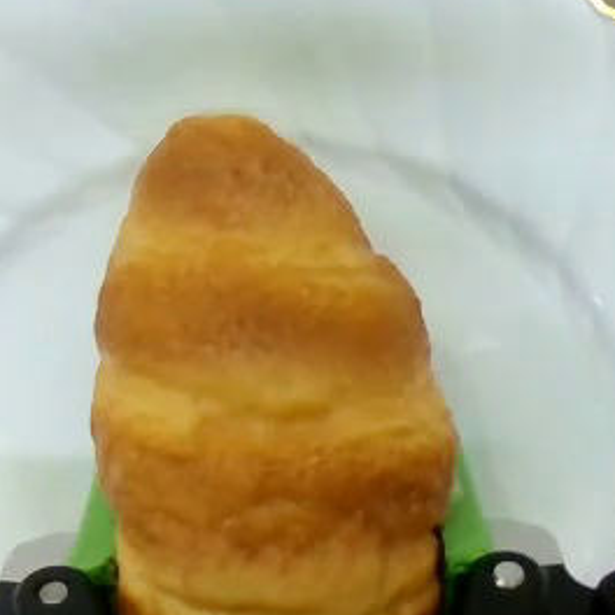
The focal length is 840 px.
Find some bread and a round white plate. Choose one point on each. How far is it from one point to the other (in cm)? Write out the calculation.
Bread: at (273, 422), depth ≈ 10.9 cm
Round white plate: at (578, 220), depth ≈ 13.5 cm
Difference across the image ≈ 6.0 cm
Depth difference = 13.5 - 10.9 = 2.6 cm
Distance = √(difference across the image² + depth difference²) = √(6.0² + 2.6²) = 6.5 cm
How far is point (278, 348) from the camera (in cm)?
11.0
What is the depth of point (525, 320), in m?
0.143
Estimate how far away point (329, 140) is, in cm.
13.7
